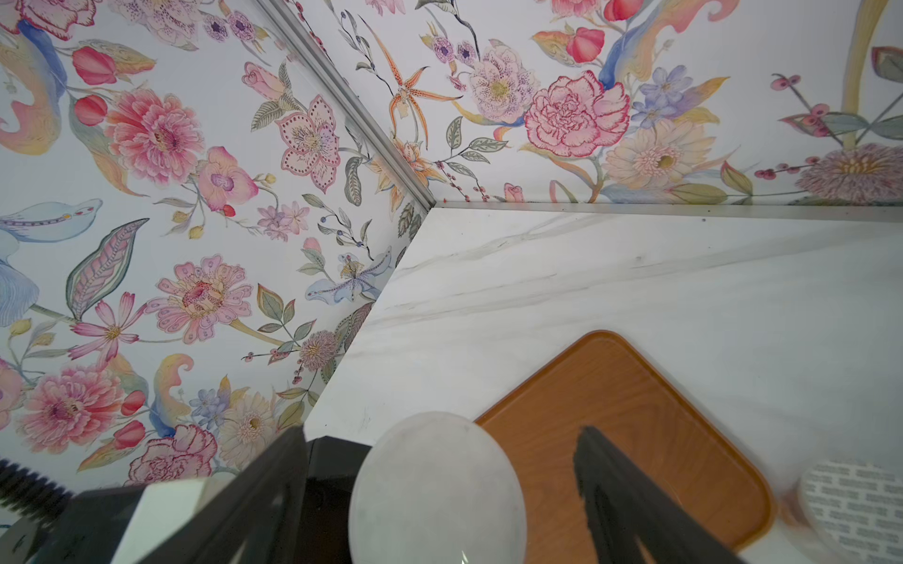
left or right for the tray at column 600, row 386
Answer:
That's right.
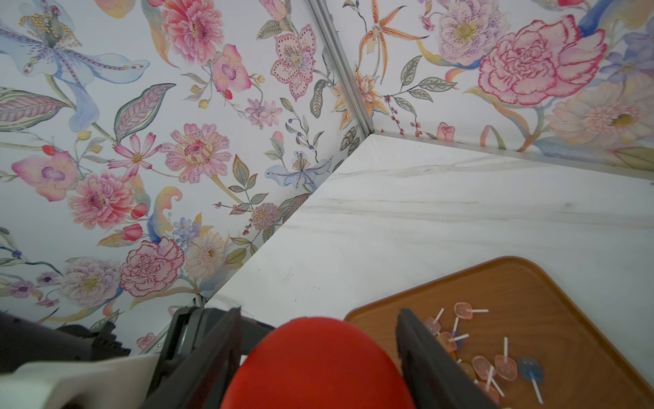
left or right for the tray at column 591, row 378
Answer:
That's right.
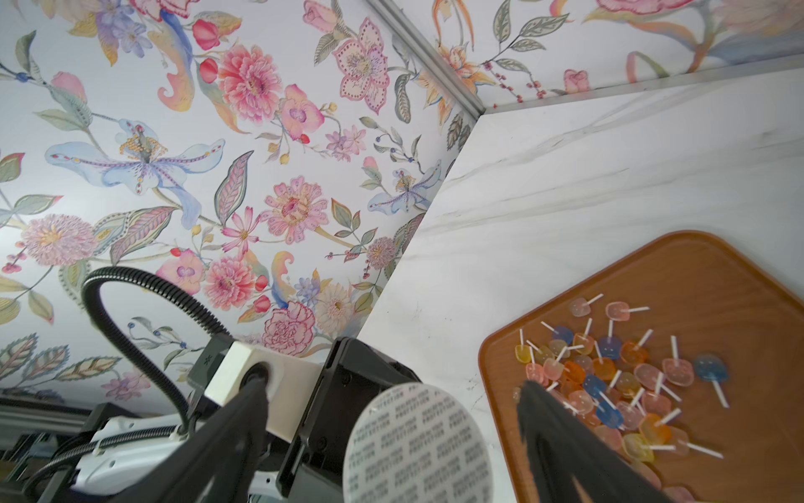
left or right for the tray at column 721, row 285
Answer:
That's right.
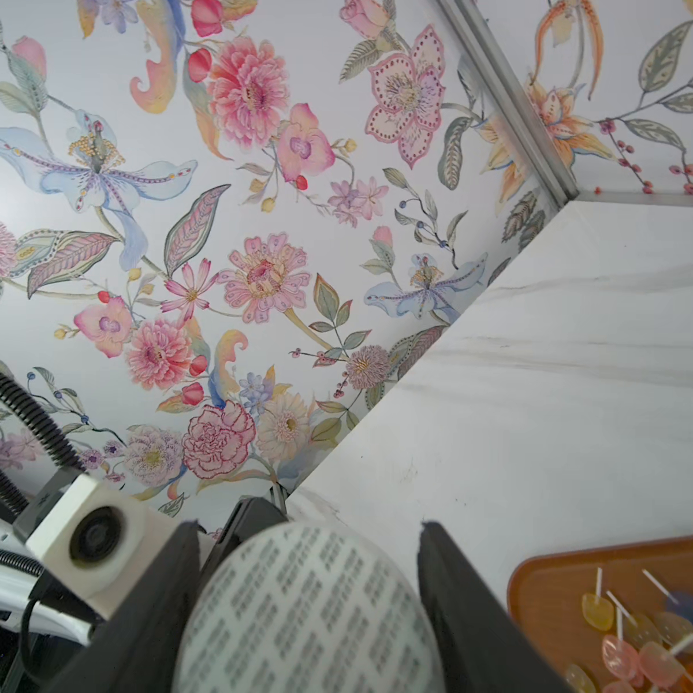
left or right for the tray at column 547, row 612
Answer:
That's right.
